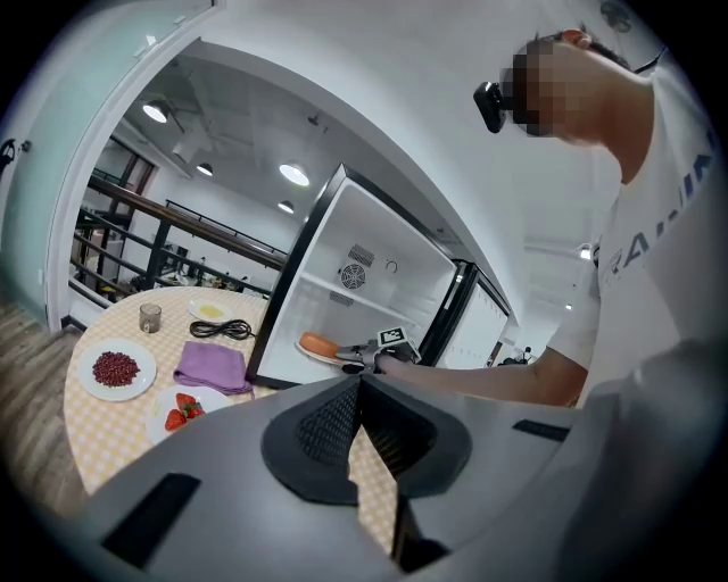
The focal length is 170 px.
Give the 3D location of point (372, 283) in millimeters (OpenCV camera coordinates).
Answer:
(34, -27, 581)

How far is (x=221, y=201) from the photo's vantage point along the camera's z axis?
3932 mm

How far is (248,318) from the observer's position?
0.550m

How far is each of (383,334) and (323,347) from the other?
0.572 feet

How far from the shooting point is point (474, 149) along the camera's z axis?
4.657ft

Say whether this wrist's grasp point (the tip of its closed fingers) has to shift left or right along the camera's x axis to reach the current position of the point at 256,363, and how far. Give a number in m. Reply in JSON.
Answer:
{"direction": "left", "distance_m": 0.212}

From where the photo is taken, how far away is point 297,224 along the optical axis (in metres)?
5.274

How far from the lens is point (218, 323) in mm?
424

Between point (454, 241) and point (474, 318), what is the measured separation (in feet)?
11.885

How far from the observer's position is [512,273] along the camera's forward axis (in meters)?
2.702

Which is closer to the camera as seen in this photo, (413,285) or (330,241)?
(330,241)

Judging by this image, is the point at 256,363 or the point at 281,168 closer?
the point at 256,363

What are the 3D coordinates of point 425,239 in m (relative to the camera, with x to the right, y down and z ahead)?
(0.148, -0.122, 0.379)

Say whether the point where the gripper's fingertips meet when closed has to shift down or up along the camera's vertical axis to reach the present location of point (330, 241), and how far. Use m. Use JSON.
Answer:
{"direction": "up", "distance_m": 0.201}

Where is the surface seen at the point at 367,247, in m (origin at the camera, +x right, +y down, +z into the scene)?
(0.018, -0.143, 0.544)

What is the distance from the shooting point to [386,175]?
102.83 inches

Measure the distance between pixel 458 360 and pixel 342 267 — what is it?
1.535 feet

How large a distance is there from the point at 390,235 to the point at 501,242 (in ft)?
9.049

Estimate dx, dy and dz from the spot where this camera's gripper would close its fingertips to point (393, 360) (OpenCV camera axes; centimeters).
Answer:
(5.5, 9.1, 22.9)

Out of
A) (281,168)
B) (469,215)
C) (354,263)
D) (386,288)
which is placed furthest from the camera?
(281,168)

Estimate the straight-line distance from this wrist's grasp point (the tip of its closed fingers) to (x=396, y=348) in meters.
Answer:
0.271

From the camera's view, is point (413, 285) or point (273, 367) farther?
point (413, 285)

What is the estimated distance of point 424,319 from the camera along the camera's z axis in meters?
0.468

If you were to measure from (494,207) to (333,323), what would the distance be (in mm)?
2593

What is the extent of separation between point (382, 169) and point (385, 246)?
9.065ft

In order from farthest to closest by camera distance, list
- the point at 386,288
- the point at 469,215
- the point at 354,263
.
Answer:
the point at 469,215 > the point at 386,288 > the point at 354,263

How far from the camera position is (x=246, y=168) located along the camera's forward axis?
10.985 feet
